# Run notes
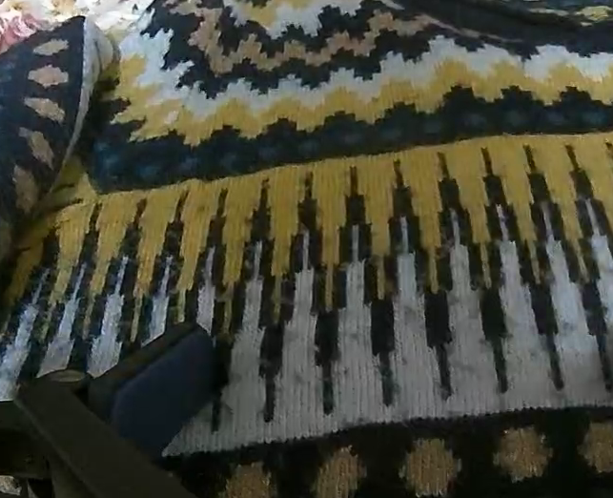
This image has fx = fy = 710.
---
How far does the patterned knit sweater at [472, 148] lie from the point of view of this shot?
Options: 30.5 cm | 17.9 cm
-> 17.9 cm
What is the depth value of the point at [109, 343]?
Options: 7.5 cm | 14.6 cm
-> 14.6 cm
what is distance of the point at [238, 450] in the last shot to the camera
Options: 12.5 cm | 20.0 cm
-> 12.5 cm
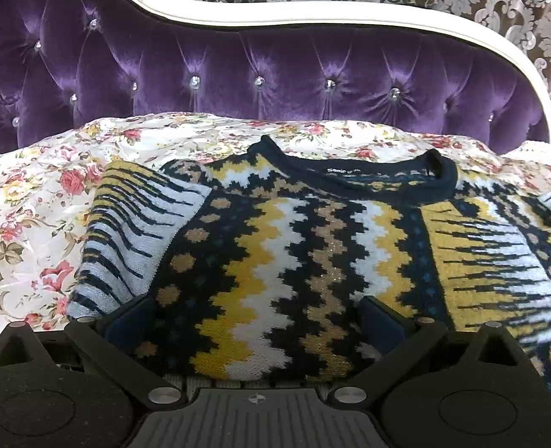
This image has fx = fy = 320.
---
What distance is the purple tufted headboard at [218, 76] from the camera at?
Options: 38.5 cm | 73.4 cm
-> 38.5 cm
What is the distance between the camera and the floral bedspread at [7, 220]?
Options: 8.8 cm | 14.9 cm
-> 14.9 cm
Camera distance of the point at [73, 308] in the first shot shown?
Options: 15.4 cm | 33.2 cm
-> 15.4 cm
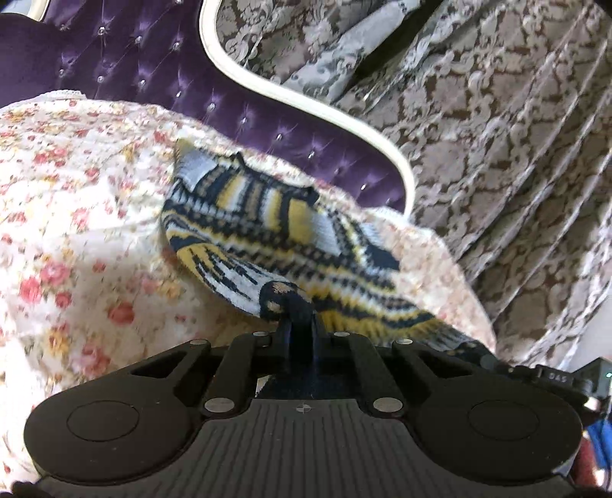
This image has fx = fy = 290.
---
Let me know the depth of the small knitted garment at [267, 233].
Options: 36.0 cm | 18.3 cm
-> 36.0 cm
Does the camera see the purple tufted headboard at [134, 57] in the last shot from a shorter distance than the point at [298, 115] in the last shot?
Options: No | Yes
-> Yes
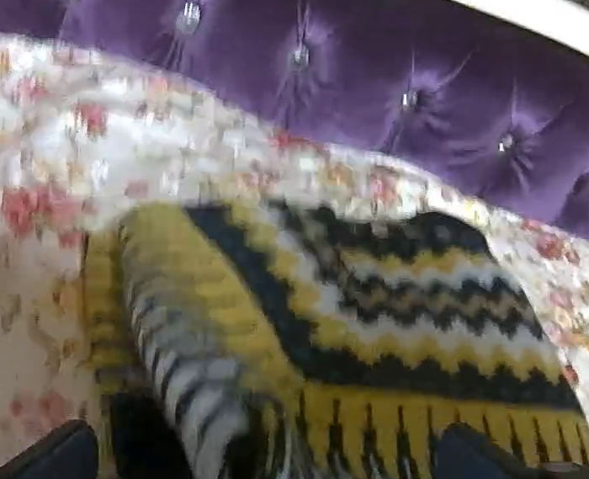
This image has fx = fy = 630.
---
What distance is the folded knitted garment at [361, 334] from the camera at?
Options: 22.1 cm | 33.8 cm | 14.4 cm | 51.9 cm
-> 22.1 cm
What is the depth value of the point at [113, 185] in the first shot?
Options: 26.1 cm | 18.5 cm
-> 18.5 cm
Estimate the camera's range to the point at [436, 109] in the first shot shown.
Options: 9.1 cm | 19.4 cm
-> 19.4 cm
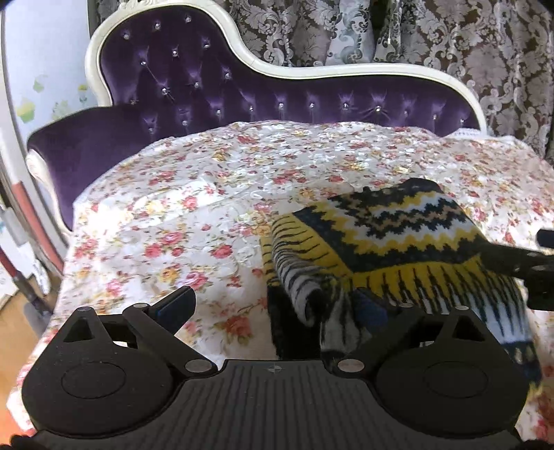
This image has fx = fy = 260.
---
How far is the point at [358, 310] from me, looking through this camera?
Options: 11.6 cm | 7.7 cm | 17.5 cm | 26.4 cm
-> 11.6 cm
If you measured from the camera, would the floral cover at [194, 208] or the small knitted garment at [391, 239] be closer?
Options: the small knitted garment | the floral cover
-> the small knitted garment
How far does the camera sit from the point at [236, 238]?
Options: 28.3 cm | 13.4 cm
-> 28.3 cm
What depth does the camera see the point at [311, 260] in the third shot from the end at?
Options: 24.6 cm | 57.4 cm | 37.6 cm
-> 37.6 cm
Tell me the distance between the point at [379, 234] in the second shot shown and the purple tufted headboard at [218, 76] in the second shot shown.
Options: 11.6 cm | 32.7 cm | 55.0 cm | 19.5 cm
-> 32.7 cm
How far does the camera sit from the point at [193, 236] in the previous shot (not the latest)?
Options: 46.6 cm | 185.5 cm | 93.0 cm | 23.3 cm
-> 23.3 cm
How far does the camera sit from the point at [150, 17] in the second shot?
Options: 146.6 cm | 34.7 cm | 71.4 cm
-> 34.7 cm
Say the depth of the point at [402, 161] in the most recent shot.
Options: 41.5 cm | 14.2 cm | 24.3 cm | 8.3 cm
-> 41.5 cm
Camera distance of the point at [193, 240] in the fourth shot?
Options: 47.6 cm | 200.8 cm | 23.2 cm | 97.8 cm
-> 23.2 cm
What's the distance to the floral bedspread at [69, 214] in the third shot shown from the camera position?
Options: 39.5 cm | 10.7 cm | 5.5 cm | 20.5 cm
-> 20.5 cm
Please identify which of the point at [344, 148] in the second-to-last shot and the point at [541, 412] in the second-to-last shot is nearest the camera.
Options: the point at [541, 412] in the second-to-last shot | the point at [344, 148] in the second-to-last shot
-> the point at [541, 412] in the second-to-last shot
